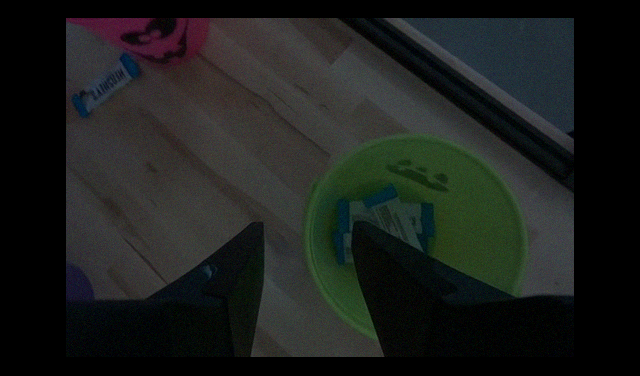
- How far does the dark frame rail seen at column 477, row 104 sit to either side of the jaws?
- The sideways correction needed to align the end effector with the dark frame rail seen at column 477, row 104 is 18.1 cm right.
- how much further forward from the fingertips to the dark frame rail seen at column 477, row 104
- Only counting the approach direction, the dark frame rail seen at column 477, row 104 is forward of the fingertip plane by 22.2 cm.
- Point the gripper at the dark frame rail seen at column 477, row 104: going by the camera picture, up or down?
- Seen from the hand camera, aiming at the dark frame rail seen at column 477, row 104 calls for a shift up.
